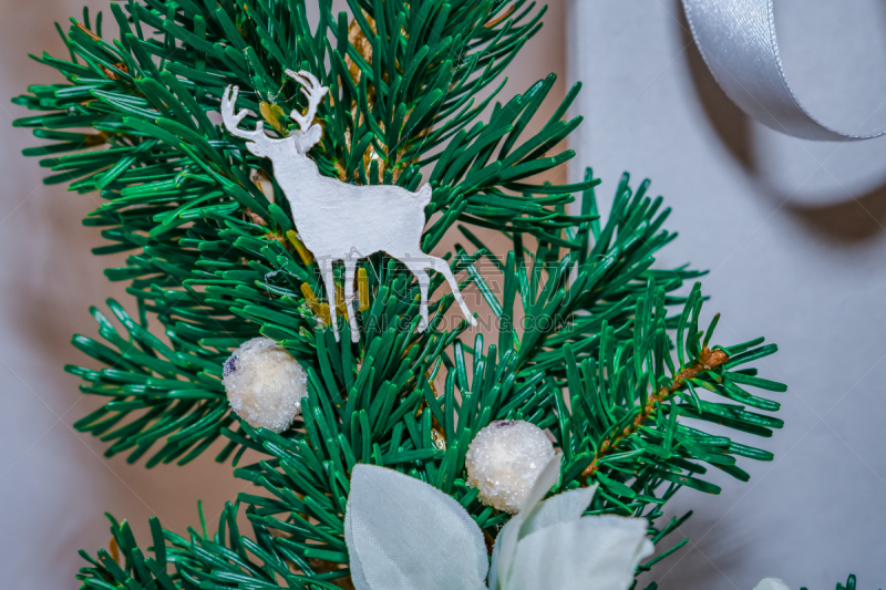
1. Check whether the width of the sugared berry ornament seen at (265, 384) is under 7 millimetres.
Nope.
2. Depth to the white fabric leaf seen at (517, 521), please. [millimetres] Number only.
123
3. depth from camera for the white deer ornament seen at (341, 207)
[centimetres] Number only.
15.6
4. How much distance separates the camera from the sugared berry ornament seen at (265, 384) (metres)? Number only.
0.156
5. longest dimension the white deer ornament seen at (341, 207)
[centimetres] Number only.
7.3
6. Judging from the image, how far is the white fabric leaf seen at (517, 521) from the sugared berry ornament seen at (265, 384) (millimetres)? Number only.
64
